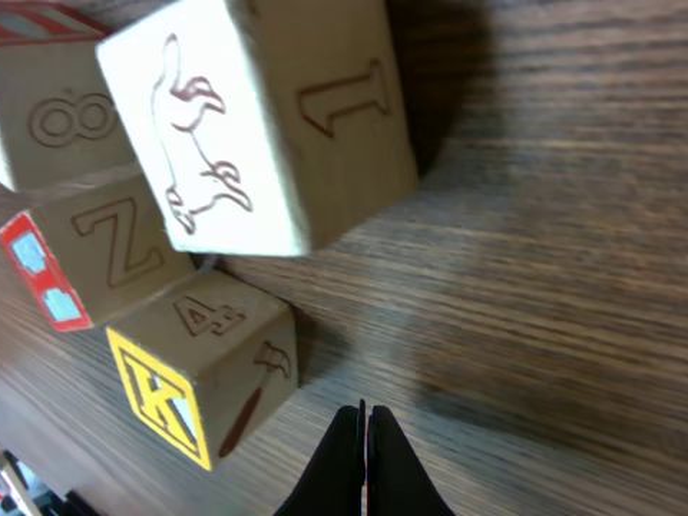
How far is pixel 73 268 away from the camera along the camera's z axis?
108 millimetres

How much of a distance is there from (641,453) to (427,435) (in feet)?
0.14

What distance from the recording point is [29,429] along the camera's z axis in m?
0.41

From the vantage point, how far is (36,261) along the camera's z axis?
114 millimetres

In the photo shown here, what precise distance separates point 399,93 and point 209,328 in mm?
63

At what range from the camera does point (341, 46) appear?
0.189 ft

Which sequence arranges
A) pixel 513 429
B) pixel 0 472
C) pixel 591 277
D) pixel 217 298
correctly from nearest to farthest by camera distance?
pixel 591 277 → pixel 513 429 → pixel 217 298 → pixel 0 472

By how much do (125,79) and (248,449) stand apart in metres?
0.13

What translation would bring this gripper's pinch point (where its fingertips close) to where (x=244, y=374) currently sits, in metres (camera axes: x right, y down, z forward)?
(-0.025, -0.010, 0.006)

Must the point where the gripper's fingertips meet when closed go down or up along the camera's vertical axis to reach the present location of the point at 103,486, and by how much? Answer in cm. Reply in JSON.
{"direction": "down", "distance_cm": 12.7}

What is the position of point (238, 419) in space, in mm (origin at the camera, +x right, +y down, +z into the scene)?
(-23, 35, 102)

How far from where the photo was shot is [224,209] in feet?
0.20

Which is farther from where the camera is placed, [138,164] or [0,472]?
[0,472]

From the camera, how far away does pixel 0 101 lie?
0.298 feet

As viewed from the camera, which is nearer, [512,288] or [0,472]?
[512,288]

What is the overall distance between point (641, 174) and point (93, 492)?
0.43m

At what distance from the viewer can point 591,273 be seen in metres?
0.07

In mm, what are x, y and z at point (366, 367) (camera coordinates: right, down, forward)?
(5, 25, 104)

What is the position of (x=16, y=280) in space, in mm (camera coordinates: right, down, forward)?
(-163, 11, 238)

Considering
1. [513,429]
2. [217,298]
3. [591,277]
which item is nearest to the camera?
[591,277]

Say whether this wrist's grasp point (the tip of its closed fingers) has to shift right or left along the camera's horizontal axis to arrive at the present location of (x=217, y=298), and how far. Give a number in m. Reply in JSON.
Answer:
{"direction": "left", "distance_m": 0.034}

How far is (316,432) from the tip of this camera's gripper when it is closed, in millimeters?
39

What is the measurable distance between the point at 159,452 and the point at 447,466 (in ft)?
0.55

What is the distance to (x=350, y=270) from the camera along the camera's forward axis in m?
0.09

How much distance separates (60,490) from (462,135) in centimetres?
54.8

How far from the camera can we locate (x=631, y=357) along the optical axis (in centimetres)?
6.7

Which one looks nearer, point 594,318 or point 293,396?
point 594,318
